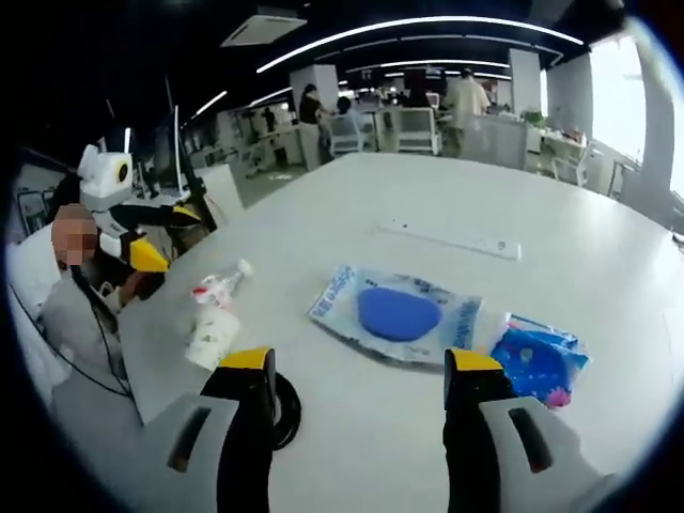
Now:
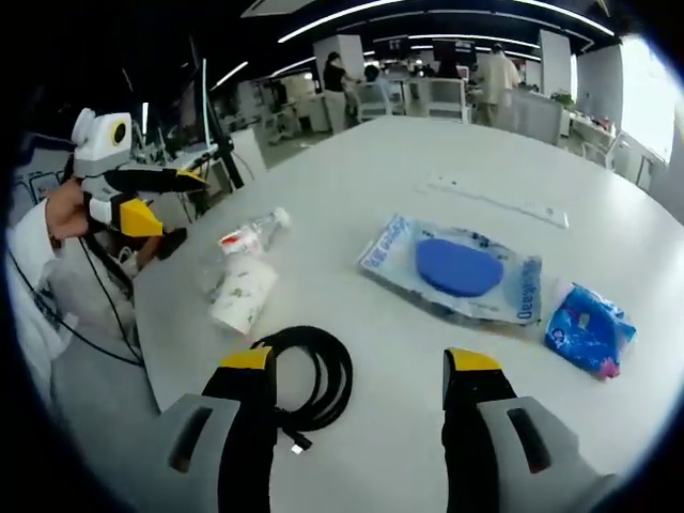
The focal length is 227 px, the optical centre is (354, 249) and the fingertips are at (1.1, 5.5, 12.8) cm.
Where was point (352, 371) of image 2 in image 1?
[300, 407]
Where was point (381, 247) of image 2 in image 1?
[326, 298]
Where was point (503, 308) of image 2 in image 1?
[436, 351]
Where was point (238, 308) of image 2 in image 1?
[208, 352]
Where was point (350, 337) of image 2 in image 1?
[299, 378]
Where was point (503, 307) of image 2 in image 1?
[436, 350]
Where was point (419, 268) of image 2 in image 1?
[360, 317]
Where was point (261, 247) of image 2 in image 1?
[228, 294]
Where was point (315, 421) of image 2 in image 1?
[277, 442]
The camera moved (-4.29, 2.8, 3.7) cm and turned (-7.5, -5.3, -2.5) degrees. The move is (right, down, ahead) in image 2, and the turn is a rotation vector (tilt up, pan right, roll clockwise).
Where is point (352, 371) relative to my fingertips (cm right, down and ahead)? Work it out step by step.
In image 1: (300, 407)
Lens distortion: too large to triangulate
Depth by eye ≈ 18.1 cm
Right of the camera ≈ -0.2 cm
Down from the camera ≈ 10.8 cm
Offset = (right, down, depth) - fingertips = (-0.2, 10.8, 18.1) - (1.1, 5.5, 12.8) = (-1.3, 5.3, 5.3) cm
Between the fingers? no
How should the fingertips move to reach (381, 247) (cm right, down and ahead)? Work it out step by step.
In image 1: (326, 298)
Lens distortion: small
With the camera's turn undone = (326, 298) rotated by (7.5, 5.3, 2.5) degrees = (346, 267)
Disparity in x = 346 - 381 = -35 px
Pixels from centre = 346 - 354 = -8 px
Depth = (focal length × move right - pixels from centre × move ahead) / disparity = (227 × (-4.29) - (-8) × 3.7) / (-35) = (-973.83 - (-29.6)) / (-35) = -944.23 / (-35) = 27.0 cm
Right of the camera = (x - centre x) × depth / focal length = (381 - 354) × 27.0 / 227 = 3.2 cm
Down from the camera = (y - centre y) × depth / focal length = (247 - 249) × 27.0 / 227 = -0.2 cm
Offset = (right, down, depth) - fingertips = (3.2, -0.2, 27.0) - (1.1, 5.5, 12.8) = (2.1, -5.7, 14.2) cm
Between the fingers? no
